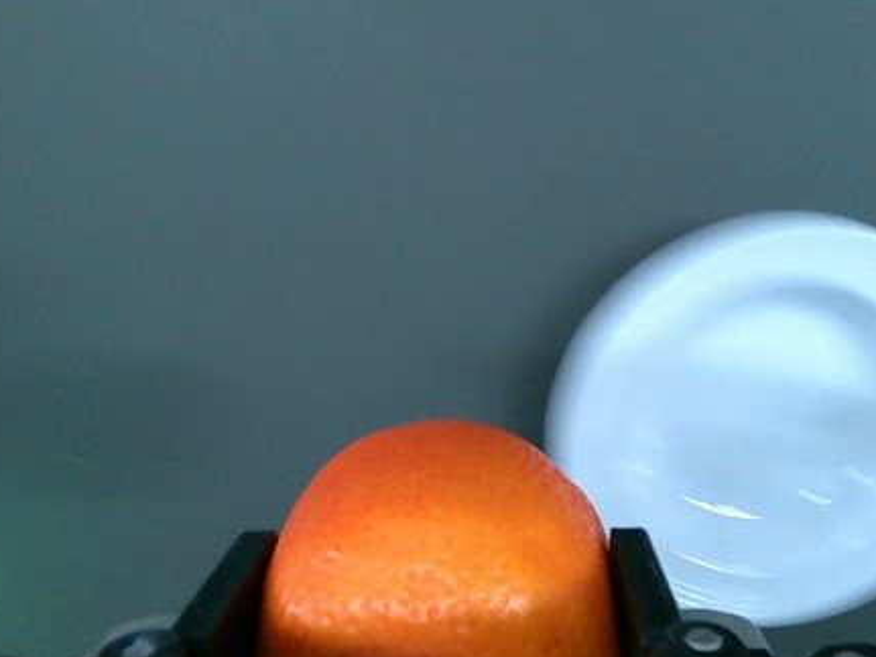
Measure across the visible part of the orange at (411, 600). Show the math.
True size ≈ 6.0 cm
Opposite edges: (265, 600), (612, 600)
Apparent size = 612 − 265 = 347 px
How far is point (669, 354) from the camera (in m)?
0.384
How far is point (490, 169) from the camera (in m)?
0.374
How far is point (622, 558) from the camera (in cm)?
14.2
